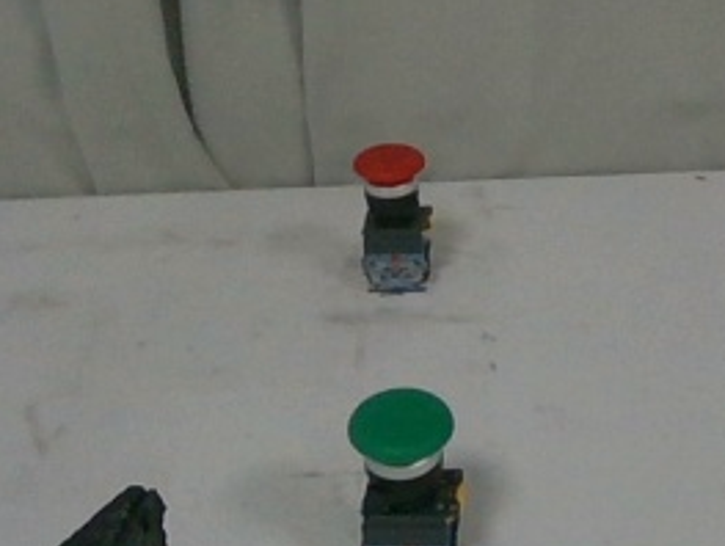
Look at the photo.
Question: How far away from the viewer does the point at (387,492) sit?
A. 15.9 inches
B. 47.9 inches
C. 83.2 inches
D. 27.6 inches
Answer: A. 15.9 inches

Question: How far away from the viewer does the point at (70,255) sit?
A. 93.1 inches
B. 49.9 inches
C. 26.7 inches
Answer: C. 26.7 inches

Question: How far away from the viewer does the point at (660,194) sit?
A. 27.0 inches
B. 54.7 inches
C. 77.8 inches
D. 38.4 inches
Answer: A. 27.0 inches

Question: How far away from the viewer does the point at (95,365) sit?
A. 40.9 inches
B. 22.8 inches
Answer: B. 22.8 inches

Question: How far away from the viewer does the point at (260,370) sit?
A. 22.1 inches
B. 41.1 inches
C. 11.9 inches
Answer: A. 22.1 inches

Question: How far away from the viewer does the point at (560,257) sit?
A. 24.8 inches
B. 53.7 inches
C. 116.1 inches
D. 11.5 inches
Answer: A. 24.8 inches

